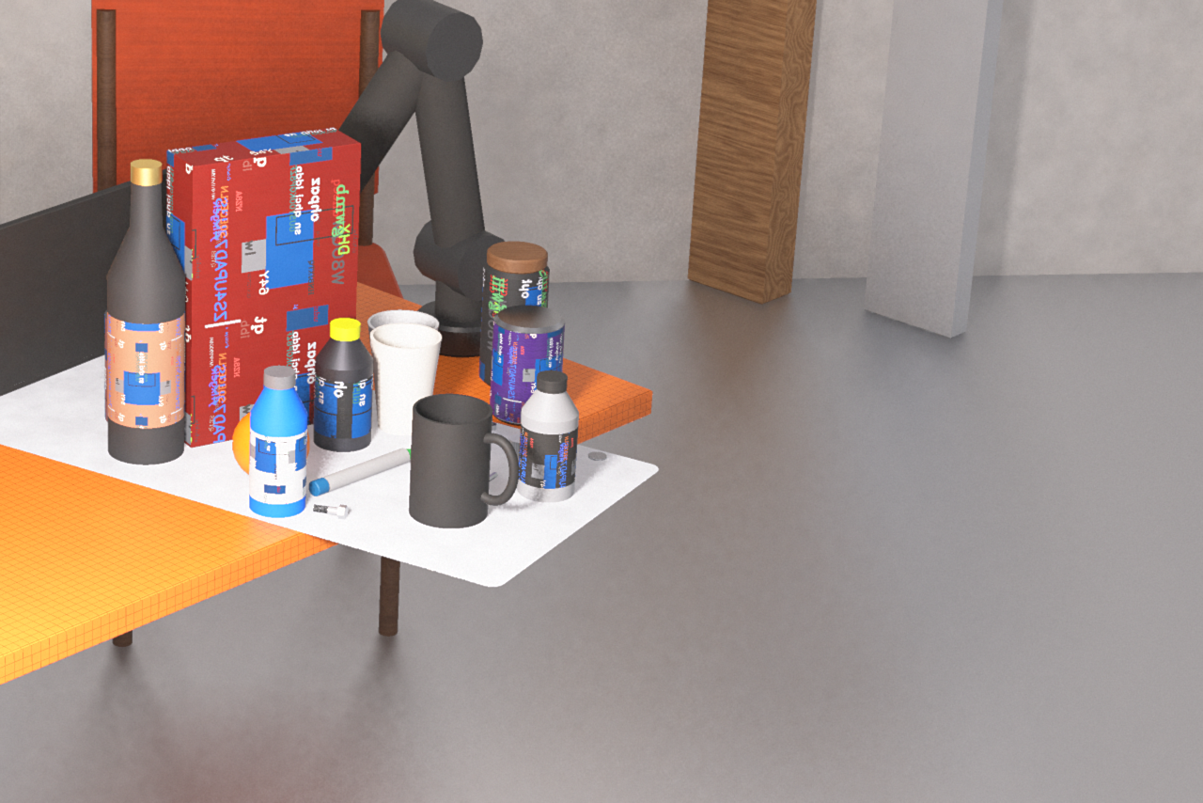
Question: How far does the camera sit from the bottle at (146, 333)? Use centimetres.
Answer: Along the camera's viewing axis, the bottle at (146, 333) is 295cm out.

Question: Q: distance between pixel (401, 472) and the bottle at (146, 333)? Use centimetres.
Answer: Measured in 3D, the distance from pixel (401, 472) to the bottle at (146, 333) is 29cm.

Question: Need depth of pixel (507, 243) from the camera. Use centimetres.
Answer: The camera sees pixel (507, 243) at a depth of 323cm.

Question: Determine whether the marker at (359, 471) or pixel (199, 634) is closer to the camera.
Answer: Checking the marker at (359, 471) against pixel (199, 634), the one with less depth is the marker at (359, 471).

